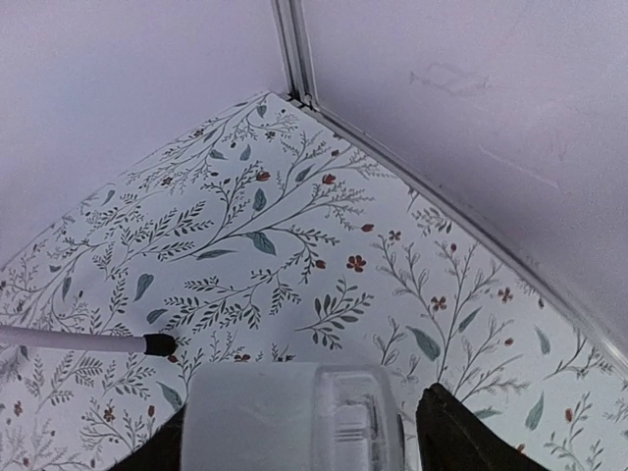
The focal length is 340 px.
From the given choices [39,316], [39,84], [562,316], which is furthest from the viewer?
[39,316]

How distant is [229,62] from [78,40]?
206 millimetres

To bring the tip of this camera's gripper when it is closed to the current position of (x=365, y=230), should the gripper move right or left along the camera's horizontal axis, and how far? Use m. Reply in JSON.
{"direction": "right", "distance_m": 0.045}

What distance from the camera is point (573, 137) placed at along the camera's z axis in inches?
8.10

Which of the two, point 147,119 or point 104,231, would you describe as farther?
point 147,119

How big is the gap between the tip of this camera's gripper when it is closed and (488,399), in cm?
18.6

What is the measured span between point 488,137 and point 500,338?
186 mm

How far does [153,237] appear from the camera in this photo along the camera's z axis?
0.334 metres

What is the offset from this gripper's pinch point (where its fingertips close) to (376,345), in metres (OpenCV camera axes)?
(0.045, 0.034, 0.152)

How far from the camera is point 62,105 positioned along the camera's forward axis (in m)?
0.298

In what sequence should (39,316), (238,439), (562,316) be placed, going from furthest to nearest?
(39,316)
(562,316)
(238,439)

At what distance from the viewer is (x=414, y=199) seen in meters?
0.323

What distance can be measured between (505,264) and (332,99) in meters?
0.336

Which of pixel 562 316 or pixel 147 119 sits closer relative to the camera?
pixel 562 316

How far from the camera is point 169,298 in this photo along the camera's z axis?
289mm

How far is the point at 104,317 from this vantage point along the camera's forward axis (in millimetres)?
283

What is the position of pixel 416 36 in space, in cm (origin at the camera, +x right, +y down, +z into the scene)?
(9.9, -19.2, 27.9)

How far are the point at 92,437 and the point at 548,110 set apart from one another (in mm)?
478

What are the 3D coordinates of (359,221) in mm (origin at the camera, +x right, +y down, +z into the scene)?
(42, -11, 315)

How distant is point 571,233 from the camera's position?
0.253 m

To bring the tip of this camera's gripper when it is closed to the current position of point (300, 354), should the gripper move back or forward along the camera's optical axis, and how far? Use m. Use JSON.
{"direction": "forward", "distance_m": 0.155}

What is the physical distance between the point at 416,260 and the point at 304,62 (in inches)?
13.26

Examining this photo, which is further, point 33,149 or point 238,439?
point 33,149

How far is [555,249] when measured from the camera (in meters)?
0.271

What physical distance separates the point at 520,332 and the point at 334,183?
0.231 meters

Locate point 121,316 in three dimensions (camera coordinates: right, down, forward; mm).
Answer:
(-190, 81, 283)

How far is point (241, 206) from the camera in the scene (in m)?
0.344
